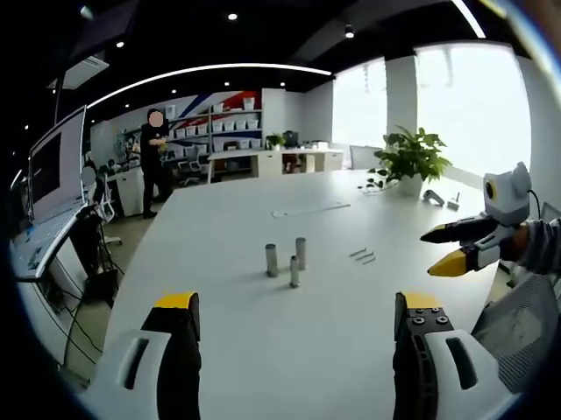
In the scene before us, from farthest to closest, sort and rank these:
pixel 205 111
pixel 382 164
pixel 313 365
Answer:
pixel 205 111
pixel 382 164
pixel 313 365

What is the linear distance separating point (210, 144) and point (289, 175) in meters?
4.236

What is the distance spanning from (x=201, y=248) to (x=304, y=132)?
19.169 feet

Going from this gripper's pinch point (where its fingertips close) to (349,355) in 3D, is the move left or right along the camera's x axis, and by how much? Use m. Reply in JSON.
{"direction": "right", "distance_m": 0.071}

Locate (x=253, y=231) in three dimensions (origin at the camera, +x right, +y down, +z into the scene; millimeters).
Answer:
(-107, 47, 500)

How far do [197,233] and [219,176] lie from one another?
4.360 meters

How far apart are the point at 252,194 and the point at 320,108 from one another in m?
4.807

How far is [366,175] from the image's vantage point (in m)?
1.232

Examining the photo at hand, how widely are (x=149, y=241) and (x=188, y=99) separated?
226.15 inches

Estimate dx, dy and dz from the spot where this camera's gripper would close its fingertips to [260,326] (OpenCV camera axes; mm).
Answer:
(-50, 107, 118)

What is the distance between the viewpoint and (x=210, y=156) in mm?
3019

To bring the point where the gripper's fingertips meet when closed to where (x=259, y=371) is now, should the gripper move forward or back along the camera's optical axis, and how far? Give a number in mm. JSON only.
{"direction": "forward", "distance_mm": 50}

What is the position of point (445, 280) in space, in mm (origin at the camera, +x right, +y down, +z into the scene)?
(330, 143, 280)

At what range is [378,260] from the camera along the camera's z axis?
0.374 meters

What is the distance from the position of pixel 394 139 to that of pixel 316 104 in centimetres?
479.0

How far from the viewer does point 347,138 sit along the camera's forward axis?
3861 millimetres

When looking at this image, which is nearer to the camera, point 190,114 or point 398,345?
point 398,345

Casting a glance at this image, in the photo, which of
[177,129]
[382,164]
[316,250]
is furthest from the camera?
[177,129]

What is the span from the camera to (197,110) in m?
4.332

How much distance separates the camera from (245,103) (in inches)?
176.36

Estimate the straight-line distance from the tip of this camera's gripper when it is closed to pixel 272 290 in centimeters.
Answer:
20.8

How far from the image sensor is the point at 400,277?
1.030 feet

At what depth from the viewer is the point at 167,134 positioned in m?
2.887

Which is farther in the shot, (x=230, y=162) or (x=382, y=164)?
(x=230, y=162)

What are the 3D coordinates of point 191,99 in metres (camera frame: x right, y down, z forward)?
(-3.015, -3.424, 4.138)

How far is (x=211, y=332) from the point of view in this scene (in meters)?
0.213

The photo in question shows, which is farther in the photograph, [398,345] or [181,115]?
[181,115]
